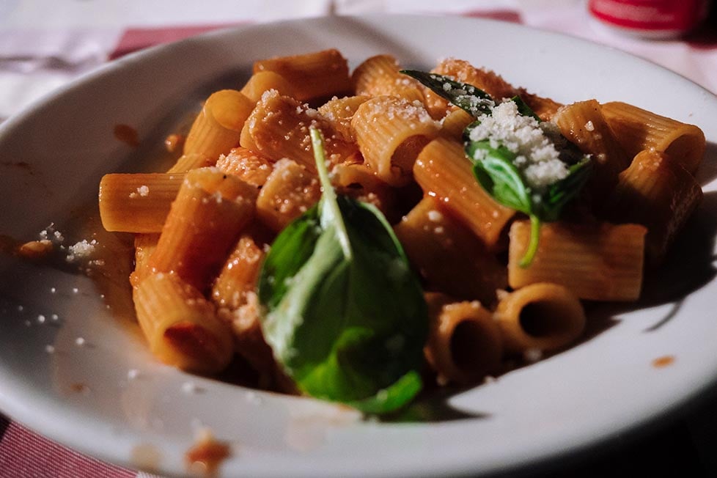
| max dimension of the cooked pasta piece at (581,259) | 4 centimetres |
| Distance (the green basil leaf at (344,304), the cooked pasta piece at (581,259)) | 7 centimetres |
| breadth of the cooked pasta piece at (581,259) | 2 centimetres |
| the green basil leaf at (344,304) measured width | 4 centimetres |
